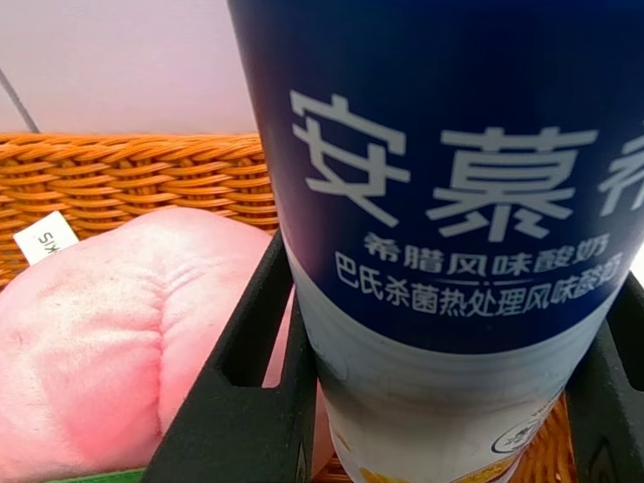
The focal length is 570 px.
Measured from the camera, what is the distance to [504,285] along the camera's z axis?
61mm

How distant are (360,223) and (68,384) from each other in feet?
0.43

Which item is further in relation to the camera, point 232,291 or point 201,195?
point 201,195

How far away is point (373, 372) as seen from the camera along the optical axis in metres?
0.08

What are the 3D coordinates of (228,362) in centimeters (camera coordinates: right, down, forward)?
(-1.4, 1.9, 9.2)

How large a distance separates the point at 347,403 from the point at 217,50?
159mm

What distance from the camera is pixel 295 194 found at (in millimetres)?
66

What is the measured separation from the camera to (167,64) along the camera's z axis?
222mm

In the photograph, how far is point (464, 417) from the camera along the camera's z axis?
0.09m

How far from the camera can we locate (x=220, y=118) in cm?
23.8

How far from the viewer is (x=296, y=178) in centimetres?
6.3

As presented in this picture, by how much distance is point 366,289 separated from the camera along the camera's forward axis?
0.07 meters

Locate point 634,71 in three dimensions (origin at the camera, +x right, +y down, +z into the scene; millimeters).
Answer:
(25, -14, 43)

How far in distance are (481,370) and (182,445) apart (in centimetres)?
4.1

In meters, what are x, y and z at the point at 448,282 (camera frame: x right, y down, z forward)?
(0.014, 0.005, 0.062)

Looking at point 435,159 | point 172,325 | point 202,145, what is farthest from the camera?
point 202,145

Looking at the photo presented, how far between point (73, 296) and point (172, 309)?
3.0cm

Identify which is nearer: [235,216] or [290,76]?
[290,76]

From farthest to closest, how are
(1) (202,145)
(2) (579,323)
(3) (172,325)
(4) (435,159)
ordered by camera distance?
(1) (202,145) > (3) (172,325) > (2) (579,323) > (4) (435,159)

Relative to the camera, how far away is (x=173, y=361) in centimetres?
16.4

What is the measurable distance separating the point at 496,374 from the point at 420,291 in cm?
2.1
